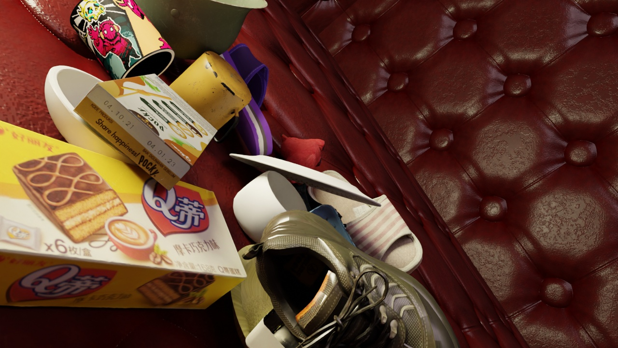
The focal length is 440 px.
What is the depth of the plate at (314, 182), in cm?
68.1
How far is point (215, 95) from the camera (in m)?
0.62
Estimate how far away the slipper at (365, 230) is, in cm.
82.7
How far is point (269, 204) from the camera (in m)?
0.60
